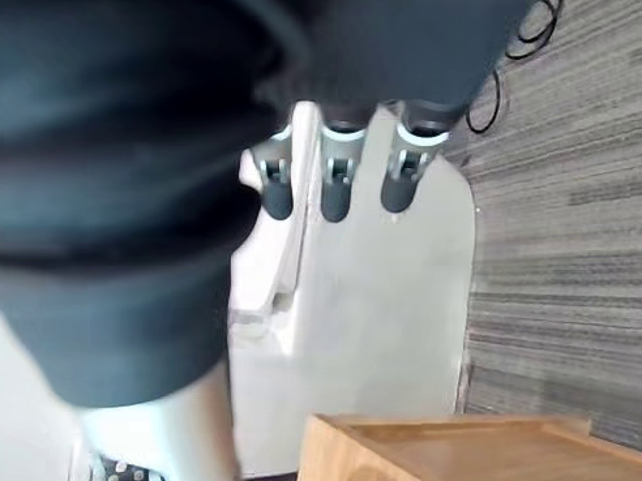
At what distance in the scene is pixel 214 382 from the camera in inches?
3.16

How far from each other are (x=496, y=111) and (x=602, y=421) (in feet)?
1.951

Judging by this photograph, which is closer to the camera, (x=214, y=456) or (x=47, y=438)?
(x=214, y=456)

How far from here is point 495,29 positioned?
0.067m

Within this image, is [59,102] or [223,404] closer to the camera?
[59,102]

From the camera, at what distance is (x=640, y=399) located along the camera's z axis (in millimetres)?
516

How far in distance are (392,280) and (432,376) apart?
0.195 meters

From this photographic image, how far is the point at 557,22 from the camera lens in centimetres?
73.7

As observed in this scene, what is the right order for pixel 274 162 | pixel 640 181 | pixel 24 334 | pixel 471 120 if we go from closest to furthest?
pixel 24 334 → pixel 274 162 → pixel 640 181 → pixel 471 120

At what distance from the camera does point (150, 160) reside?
0.050m

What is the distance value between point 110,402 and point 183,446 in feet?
0.060

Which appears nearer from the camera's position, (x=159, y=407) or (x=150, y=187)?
(x=150, y=187)

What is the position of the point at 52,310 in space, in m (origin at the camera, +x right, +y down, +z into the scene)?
(-0.041, 0.011, 0.060)

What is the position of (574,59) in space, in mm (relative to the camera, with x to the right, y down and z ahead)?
(437, -312, 698)

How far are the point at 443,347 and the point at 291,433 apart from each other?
323 millimetres

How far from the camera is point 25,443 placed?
1.383ft

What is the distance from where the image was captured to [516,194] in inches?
29.62

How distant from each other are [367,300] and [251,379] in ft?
0.728

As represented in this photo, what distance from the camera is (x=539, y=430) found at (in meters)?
0.500

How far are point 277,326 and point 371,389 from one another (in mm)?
188

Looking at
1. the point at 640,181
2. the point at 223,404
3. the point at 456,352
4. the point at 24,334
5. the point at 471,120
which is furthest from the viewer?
the point at 471,120

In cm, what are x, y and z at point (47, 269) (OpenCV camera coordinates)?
(-3.9, 0.4, 5.7)

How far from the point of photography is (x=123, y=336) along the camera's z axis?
6.6cm
